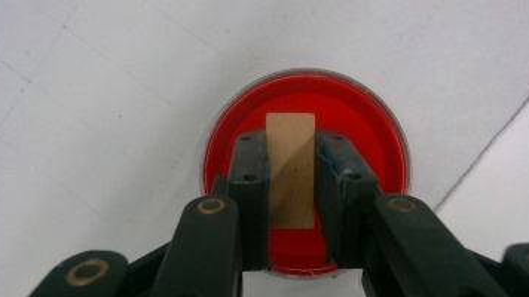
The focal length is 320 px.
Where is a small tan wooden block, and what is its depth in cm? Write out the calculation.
Location: (290, 128)
Edge pixels: (290, 113), (290, 227)
Size in pixels = 227 - 113 = 114 px
Physical size ~ 3.6 cm
Depth = focal length * physical size / size in pixels = 320 * 3.6 / 114 = 10.1 cm
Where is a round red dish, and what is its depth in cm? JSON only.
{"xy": [305, 91], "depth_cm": 12.2}
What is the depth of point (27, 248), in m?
0.149
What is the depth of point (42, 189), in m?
0.147
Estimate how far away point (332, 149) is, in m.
0.091
